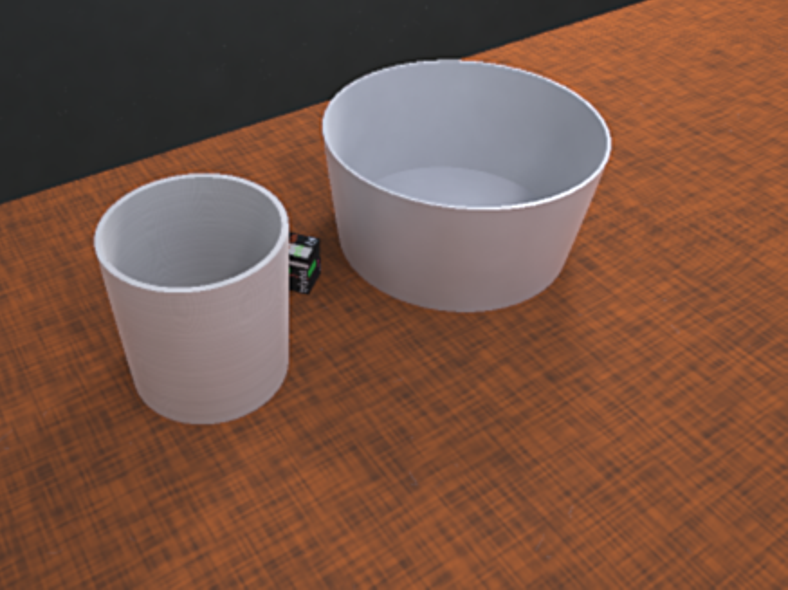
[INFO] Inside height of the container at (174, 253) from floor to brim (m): 0.09
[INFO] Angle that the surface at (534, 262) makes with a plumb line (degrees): 8
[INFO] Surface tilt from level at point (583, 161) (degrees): 83
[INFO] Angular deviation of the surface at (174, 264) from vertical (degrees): 2
